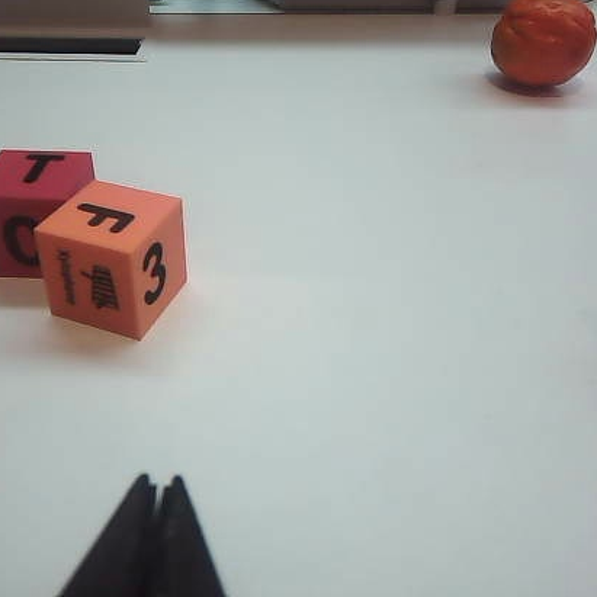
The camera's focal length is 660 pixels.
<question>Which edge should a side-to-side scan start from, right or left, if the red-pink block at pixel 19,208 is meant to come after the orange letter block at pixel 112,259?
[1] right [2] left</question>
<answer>[1]</answer>
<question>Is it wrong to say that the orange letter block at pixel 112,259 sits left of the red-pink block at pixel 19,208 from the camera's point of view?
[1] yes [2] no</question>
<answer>[1]</answer>
